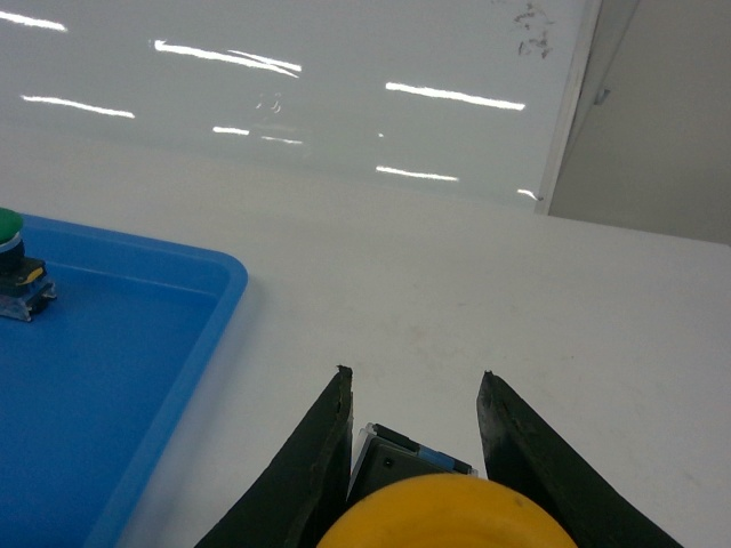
**Question:** Estimate the camera's range to point (513, 53). Give it in cm.
**Answer:** 55.5 centimetres.

**Question:** Tell me if point (517, 272) is beyond 70 centimetres from the camera.
**Answer:** Nope.

**Question:** Of point (559, 196) and point (504, 281), which is a longer way from the camera?
**Answer:** Point (559, 196).

**Question:** Find the distance between point (470, 89) and the camera. Give it in cm.
**Answer:** 56.5 centimetres.

**Question:** How far is point (504, 281) away from point (513, 53)? Give it in cm.
**Answer:** 29.1 centimetres.

